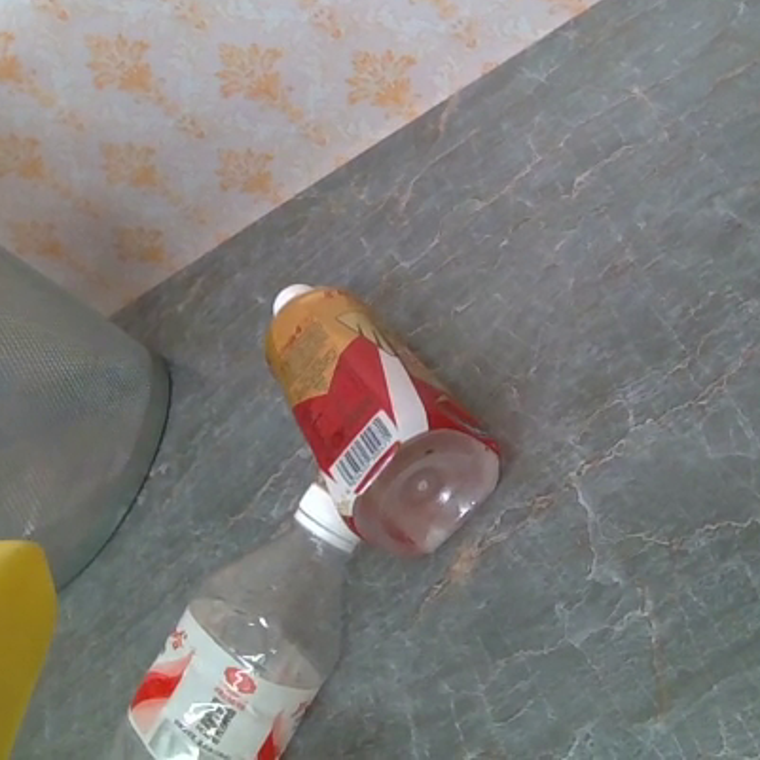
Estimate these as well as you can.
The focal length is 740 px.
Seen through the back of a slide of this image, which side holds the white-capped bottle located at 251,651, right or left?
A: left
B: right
B
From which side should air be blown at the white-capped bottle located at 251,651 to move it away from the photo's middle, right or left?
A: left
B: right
B
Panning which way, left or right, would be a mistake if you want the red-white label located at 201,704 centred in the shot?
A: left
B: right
B
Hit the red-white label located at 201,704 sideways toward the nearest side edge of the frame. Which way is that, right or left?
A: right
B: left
B
